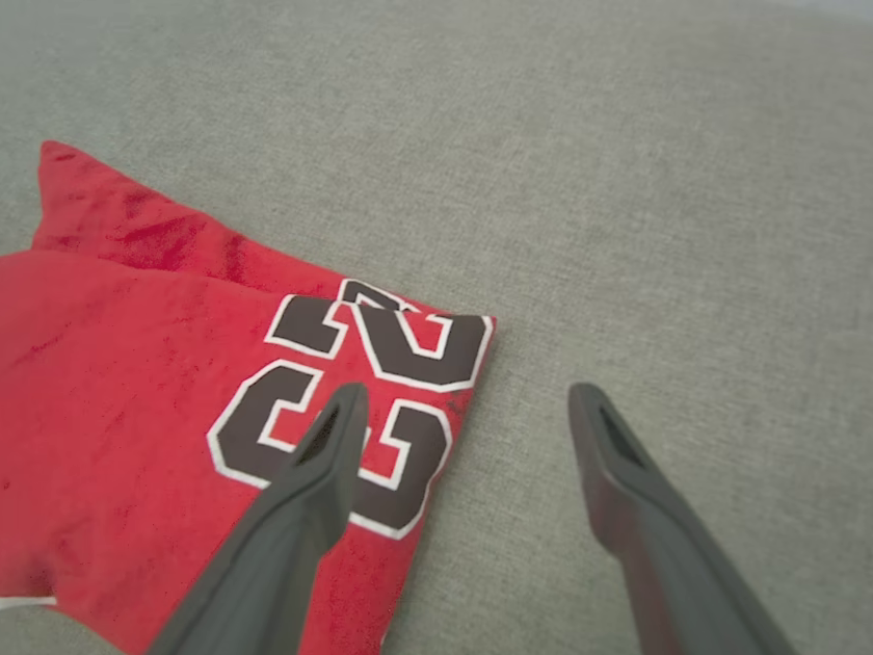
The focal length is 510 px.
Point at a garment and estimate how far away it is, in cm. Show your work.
Pixel: (132, 355)
Endpoints: (90, 627), (248, 239)
Apparent size = sqrt((248 - 90)^2 + (627 - 239)^2) = 419 px
Actual size ≈ 15.6 cm
Distance = focal length * actual size / apparent size = 510 * 15.6 / 419 = 19.0 cm
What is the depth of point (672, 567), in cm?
6.9
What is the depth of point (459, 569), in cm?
17.4
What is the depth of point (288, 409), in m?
0.174
